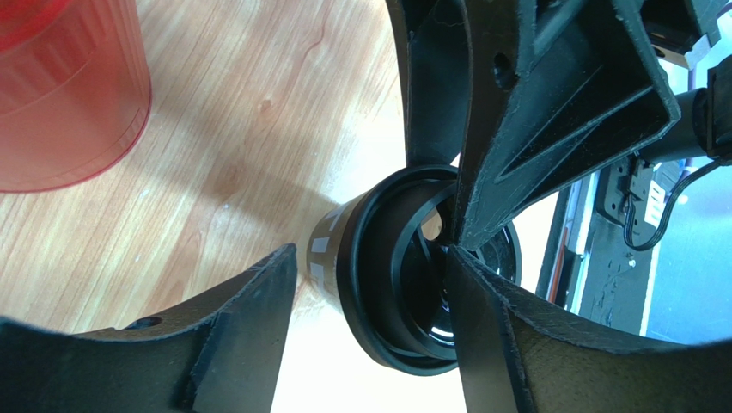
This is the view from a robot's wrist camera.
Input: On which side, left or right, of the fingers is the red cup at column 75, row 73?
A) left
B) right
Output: A
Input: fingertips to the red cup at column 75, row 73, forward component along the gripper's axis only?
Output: 0.5 cm
